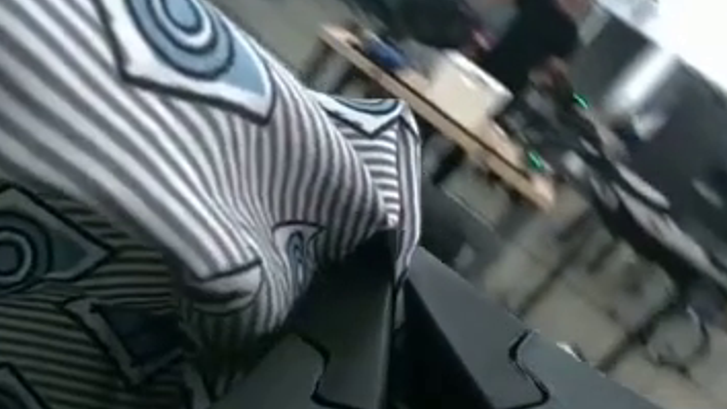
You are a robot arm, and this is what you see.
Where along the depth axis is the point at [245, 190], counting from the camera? Seen from the camera, the point at [245, 190] lies at a depth of 92 mm.
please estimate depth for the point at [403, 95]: The camera sees the point at [403, 95] at a depth of 3211 mm.
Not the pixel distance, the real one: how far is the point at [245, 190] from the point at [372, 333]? From the point at [245, 190] to the point at [372, 333] it is 29 mm.
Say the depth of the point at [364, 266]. The distance between the lens and the point at [364, 266] is 96 mm.
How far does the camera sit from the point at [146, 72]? The distance from the camera to the point at [146, 72] comes out to 82 mm.
